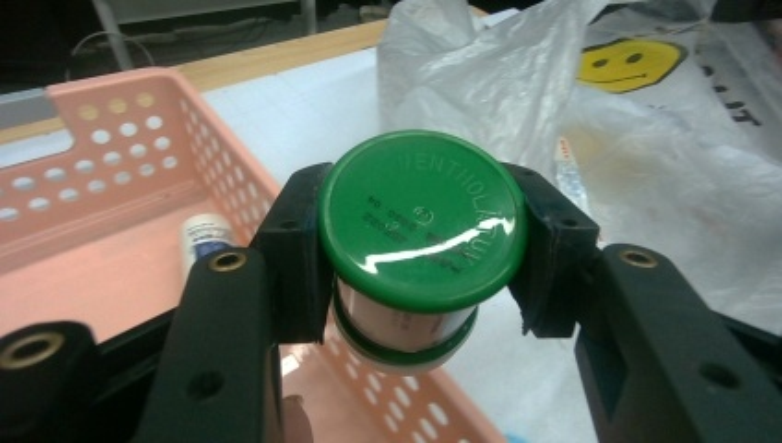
Quick one: is the green lid located at (x=421, y=220) under 3 inches wide? (Y/N) Y
what depth is the green lid located at (x=421, y=220) at
(in inches) A rough figure will do. Digits only. 3
If you measured from the camera, would the pink basket located at (x=155, y=167) or the cream-capped tube located at (x=205, y=233) be closer? cream-capped tube
